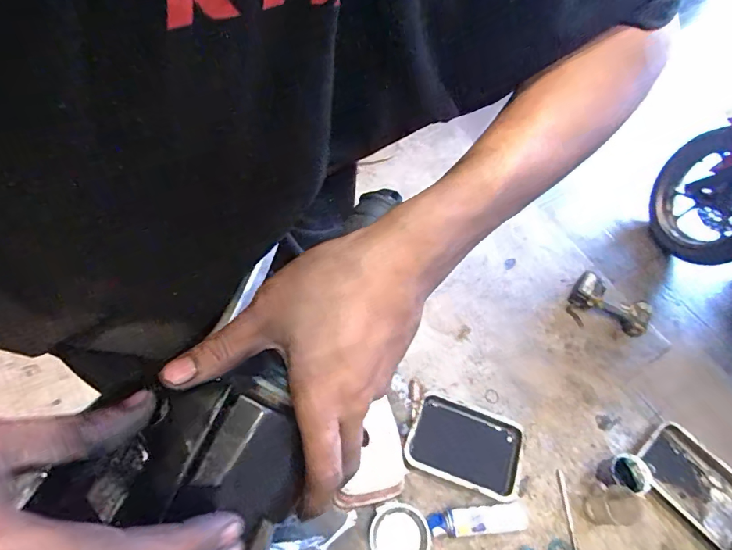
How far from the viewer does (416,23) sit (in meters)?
0.23

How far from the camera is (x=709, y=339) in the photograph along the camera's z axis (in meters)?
1.46

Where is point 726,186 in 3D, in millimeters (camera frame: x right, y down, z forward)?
(1123, -275, 1391)

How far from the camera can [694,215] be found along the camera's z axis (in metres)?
1.55

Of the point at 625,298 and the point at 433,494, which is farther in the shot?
the point at 625,298

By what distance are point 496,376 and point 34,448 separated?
1344 mm

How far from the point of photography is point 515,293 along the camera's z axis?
1554 millimetres

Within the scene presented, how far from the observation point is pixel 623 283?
1578mm

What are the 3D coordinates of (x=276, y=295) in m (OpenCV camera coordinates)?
(-0.043, 0.010, 0.217)

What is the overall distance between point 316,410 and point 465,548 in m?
1.18

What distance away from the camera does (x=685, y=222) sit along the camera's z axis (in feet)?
5.25

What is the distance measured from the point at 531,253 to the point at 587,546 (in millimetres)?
929

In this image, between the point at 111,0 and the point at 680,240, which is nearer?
the point at 111,0

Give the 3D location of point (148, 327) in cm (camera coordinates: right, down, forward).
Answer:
(-16.4, 4.0, 33.7)

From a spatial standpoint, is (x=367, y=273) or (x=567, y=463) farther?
(x=567, y=463)

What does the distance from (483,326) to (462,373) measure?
0.678 feet

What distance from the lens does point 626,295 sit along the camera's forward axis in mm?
1530

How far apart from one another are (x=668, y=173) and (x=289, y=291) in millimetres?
1894

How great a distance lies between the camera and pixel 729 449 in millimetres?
1204

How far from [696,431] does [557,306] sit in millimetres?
506

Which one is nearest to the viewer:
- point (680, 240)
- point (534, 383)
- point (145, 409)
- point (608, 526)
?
point (145, 409)

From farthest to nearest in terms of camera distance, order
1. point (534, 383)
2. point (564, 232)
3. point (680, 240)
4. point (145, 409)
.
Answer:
point (564, 232) → point (680, 240) → point (534, 383) → point (145, 409)

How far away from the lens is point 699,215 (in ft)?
5.01
